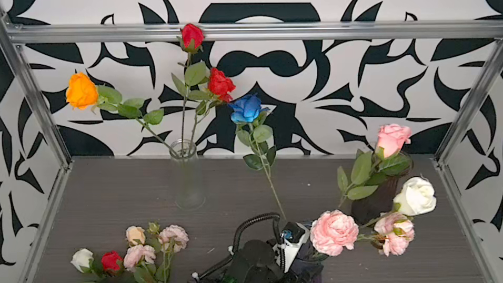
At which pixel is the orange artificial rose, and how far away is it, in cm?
(84, 92), 77.4 cm
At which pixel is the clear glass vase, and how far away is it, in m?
(189, 185), 1.112 m
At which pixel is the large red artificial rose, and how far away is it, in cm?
(221, 87), 93.8 cm
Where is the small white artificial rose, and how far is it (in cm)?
(83, 259), 96.7 cm
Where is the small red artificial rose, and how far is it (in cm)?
(192, 36), 90.5 cm
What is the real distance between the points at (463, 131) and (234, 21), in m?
0.748
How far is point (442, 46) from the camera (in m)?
1.007
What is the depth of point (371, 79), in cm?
109.1
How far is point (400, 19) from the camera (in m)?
0.959
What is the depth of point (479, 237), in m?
1.109
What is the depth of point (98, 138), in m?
1.236
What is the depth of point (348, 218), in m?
0.679
